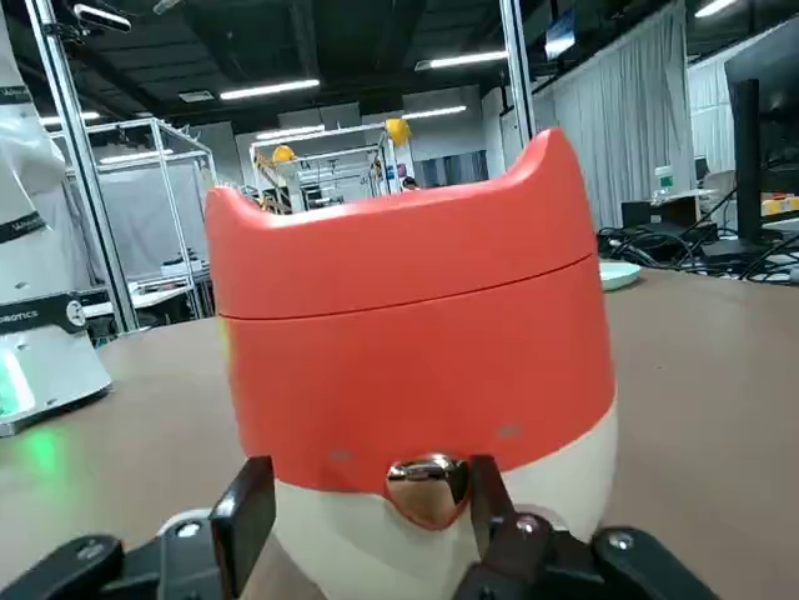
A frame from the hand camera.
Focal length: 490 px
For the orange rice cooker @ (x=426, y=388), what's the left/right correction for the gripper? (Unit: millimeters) 16 millimeters to the right
